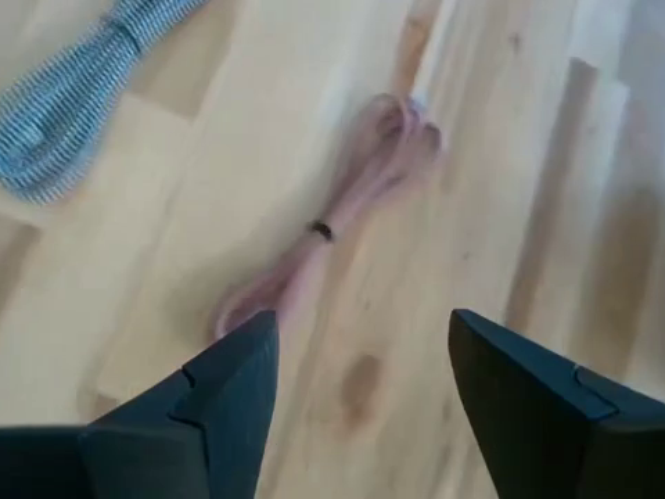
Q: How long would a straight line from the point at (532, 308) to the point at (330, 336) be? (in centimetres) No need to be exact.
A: roughly 11 centimetres
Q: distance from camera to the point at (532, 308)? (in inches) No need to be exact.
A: roughly 10 inches
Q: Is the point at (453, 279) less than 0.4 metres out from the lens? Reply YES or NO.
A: YES
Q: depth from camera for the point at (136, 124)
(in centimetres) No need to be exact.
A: roughly 20 centimetres
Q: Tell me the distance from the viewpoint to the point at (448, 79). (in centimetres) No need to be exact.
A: roughly 25 centimetres
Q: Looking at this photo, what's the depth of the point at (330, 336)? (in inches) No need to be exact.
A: roughly 8 inches
